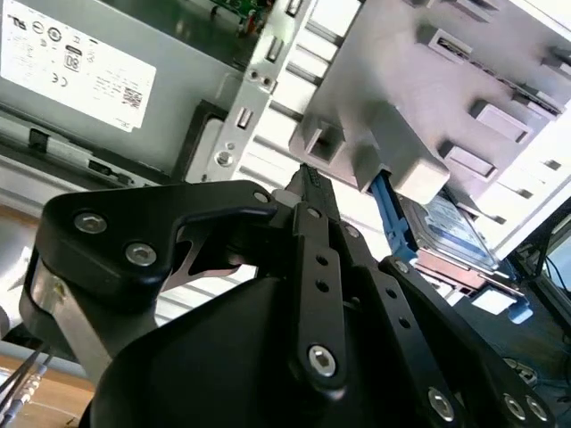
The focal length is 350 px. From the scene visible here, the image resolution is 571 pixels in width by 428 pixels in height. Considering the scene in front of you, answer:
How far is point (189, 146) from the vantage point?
0.199 metres

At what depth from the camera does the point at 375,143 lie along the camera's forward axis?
1.180 feet

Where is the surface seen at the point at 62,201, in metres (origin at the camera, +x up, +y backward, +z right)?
(0.002, -0.079, -0.050)

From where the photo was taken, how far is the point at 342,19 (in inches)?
12.05

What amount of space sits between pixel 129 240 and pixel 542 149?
421mm

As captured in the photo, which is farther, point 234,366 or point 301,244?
point 301,244

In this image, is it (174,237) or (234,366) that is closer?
(234,366)

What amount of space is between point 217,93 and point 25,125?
11.2 centimetres

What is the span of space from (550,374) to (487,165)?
6.672 feet

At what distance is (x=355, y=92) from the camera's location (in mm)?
334

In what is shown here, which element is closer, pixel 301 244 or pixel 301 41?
pixel 301 244

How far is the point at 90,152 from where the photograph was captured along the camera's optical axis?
0.676 feet

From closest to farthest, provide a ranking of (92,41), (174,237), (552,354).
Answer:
1. (174,237)
2. (92,41)
3. (552,354)

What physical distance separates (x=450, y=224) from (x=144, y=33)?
0.880 ft

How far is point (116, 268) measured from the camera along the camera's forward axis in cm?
7.0

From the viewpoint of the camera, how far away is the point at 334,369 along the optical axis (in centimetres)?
6.6

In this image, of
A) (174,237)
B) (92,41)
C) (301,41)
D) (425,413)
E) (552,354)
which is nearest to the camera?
(425,413)

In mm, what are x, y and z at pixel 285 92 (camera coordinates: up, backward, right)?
(115, -342, 2)

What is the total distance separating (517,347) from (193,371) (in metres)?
2.079

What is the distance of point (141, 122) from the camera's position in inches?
7.99

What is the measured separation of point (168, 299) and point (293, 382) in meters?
0.461

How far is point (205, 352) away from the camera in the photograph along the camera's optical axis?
2.56 inches

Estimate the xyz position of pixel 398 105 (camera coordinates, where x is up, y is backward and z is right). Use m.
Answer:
(0.101, -0.338, 0.109)
